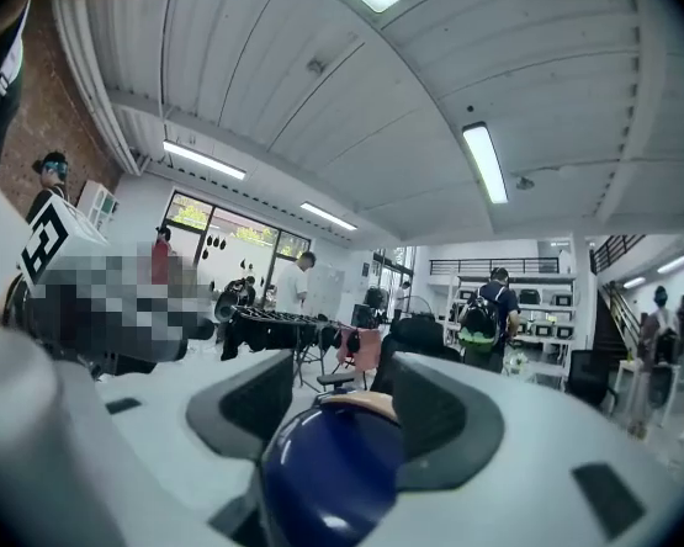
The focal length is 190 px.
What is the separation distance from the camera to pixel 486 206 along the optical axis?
211.5 centimetres

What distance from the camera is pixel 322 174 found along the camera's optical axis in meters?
2.47

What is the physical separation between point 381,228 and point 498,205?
206.0cm

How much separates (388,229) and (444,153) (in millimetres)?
2087

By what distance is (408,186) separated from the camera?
2335 millimetres

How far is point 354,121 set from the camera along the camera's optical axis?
4.880ft

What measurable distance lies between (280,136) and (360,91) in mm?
1095

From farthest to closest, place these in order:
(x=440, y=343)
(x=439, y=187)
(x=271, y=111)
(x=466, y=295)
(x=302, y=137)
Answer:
(x=466, y=295), (x=439, y=187), (x=302, y=137), (x=271, y=111), (x=440, y=343)

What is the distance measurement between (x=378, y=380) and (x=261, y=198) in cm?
386.4

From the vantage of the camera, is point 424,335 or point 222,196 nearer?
point 424,335

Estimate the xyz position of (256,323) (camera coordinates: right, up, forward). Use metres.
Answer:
(-0.659, -0.393, 1.361)

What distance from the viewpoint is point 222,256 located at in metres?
3.62

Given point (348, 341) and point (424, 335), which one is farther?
point (348, 341)

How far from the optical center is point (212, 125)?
1.58 m

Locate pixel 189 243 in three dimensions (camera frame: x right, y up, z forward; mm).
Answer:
(-3161, 591, 3188)

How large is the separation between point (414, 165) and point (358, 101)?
1001 millimetres

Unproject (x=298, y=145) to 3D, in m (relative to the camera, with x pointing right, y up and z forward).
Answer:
(-0.527, 1.547, 1.951)

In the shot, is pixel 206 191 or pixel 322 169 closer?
pixel 322 169

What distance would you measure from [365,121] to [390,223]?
2.30m

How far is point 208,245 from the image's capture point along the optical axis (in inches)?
134.69

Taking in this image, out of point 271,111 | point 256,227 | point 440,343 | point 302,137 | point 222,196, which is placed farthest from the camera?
point 256,227

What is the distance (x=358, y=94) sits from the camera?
1184 mm

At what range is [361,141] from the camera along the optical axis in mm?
1726
